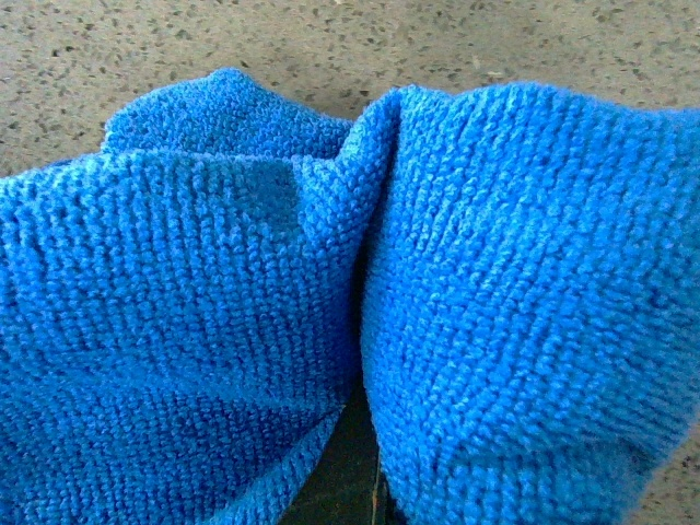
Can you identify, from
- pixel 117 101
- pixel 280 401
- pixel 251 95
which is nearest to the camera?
pixel 280 401

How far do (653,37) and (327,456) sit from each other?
0.158 metres

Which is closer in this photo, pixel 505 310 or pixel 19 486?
pixel 505 310

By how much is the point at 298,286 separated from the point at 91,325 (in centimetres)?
3.0

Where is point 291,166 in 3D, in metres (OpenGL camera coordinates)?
(-0.009, 0.016, -0.069)

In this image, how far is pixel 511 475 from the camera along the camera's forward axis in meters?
0.057

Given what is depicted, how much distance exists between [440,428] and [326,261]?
29mm

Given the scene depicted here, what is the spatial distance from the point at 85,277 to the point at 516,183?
0.059m

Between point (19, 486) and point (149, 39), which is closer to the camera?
point (19, 486)

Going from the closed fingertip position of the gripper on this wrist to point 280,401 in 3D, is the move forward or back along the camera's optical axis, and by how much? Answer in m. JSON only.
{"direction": "back", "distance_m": 0.023}

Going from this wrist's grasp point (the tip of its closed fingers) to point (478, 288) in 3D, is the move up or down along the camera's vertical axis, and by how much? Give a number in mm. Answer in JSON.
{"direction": "up", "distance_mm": 20}

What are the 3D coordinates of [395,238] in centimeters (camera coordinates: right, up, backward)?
(0.7, 0.4, -6.6)

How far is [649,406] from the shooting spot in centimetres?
6.0

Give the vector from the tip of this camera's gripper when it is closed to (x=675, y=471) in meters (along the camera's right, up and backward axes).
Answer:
(0.088, -0.038, -0.028)

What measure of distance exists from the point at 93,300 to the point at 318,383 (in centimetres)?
3.8

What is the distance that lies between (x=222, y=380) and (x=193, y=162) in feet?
0.116

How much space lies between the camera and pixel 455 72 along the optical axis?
139 millimetres

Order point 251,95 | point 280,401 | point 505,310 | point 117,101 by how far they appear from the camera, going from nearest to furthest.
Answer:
point 505,310, point 280,401, point 251,95, point 117,101

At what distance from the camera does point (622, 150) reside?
0.056 m

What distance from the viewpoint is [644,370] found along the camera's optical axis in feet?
0.190

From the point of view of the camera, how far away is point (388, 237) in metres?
0.067

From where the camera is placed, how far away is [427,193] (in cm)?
6.1

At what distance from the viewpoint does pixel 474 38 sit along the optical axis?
0.459 feet

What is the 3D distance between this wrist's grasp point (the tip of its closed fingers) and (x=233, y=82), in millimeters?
85

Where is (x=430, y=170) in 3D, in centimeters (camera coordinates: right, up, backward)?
(1.1, 1.4, -6.1)

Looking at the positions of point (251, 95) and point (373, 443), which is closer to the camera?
point (373, 443)

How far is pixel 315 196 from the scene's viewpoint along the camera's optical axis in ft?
0.220
